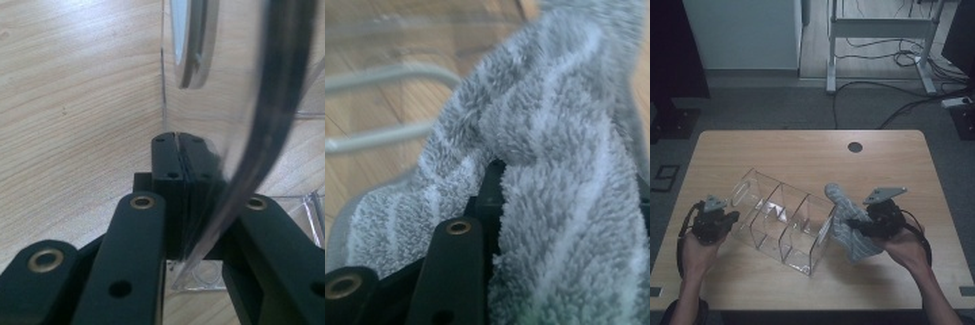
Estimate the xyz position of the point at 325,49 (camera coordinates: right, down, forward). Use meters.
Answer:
(-0.167, -0.118, 0.333)

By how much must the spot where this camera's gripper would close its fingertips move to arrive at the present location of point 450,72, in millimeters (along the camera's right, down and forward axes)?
(-60, -95, 181)

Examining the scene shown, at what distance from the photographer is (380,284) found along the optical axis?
65 millimetres

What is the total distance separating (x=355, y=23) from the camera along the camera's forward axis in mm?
348

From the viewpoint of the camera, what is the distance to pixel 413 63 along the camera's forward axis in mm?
304

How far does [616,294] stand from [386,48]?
0.328 m

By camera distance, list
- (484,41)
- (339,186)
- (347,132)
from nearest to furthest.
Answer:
(339,186)
(347,132)
(484,41)

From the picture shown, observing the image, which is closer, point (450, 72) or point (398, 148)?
point (398, 148)

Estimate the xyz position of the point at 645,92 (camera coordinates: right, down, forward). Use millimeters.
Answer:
(141, -63, 246)

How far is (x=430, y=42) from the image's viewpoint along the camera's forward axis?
316 millimetres

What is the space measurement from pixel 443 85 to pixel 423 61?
4.1 centimetres

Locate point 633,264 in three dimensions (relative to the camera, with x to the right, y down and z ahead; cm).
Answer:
(3.2, 2.3, 6.1)

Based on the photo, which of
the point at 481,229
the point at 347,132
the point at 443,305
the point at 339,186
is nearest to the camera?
the point at 443,305

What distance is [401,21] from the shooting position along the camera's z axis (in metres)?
0.339

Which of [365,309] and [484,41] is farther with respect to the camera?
[484,41]

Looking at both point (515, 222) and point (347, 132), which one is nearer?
point (515, 222)

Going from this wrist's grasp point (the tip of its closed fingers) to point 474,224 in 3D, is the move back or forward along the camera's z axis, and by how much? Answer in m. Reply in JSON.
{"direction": "back", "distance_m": 0.034}

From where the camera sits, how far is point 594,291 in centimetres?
5.9

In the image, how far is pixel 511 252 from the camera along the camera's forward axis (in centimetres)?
7.2

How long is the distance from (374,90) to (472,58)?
0.097m

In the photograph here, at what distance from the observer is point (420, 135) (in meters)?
0.260

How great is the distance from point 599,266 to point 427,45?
0.303 metres

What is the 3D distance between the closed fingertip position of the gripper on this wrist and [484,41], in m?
0.239

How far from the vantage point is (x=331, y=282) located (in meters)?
0.063

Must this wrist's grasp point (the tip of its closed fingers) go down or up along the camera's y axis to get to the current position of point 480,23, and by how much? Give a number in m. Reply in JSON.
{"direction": "up", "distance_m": 0.158}

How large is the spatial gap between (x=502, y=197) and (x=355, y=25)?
1.127 feet

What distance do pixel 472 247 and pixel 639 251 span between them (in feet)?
0.126
